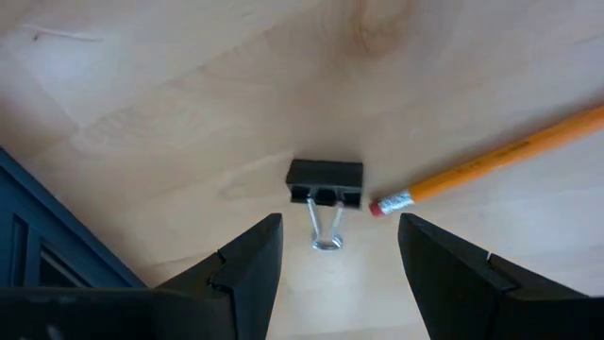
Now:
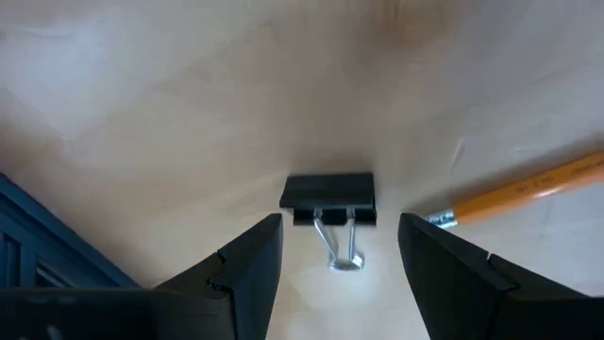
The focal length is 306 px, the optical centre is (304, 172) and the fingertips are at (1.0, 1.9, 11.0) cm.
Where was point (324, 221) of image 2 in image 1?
[316, 202]
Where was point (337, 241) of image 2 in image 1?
[321, 219]
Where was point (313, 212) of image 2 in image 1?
[309, 192]
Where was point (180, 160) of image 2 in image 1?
[184, 146]
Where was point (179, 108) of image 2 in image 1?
[186, 101]
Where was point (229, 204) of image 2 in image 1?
[224, 186]
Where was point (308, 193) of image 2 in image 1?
[307, 175]
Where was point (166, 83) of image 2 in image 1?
[175, 80]
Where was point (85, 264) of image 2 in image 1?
[84, 249]
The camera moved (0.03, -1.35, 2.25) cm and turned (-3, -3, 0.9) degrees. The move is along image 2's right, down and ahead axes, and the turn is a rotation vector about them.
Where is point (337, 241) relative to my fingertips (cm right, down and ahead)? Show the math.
Match in image 1: (321, 219)
Lens distortion: small
Corrected for the turn = (321, 219) rotated by (3, 3, -0.9) degrees = (338, 202)
Shift in y = 202 - 241 = -39 px
Pixels from centre = 202 - 172 = 30 px
Depth = (focal length * move down - pixels from centre * move ahead) / shift = (306 * (-1.35) - 30 * 2.25) / (-39) = (-413.1 - 67.5) / (-39) = -480.6 / (-39) = 12.3 cm
Right of the camera = (x - centre x) * depth / focal length = (337 - 304) * 12.3 / 306 = 1.3 cm
Down from the camera = (y - centre y) * depth / focal length = (241 - 172) * 12.3 / 306 = 2.8 cm
From the fingertips = (right, down, depth) - fingertips = (1.3, 2.8, 12.3) - (1.0, 1.9, 11.0) = (0.3, 0.9, 1.3) cm
Between the fingers? maybe
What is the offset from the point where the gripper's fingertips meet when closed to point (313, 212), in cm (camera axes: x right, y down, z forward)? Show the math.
Match in image 1: (309, 192)
Lens distortion: small
Corrected for the turn = (309, 192) rotated by (3, 3, -0.9) degrees = (325, 176)
Shift in y = 176 - 212 = -36 px
Pixels from centre = 176 - 172 = 4 px
Depth = (focal length * move down - pixels from centre * move ahead) / shift = (306 * (-1.35) - 4 * 2.25) / (-36) = (-413.1 - 9) / (-36) = -422.1 / (-36) = 11.7 cm
Right of the camera = (x - centre x) * depth / focal length = (313 - 304) * 11.7 / 306 = 0.3 cm
Down from the camera = (y - centre y) * depth / focal length = (212 - 172) * 11.7 / 306 = 1.5 cm
From the fingertips = (right, down, depth) - fingertips = (0.3, 1.5, 11.7) - (1.0, 1.9, 11.0) = (-0.7, -0.4, 0.7) cm
Between the fingers? maybe
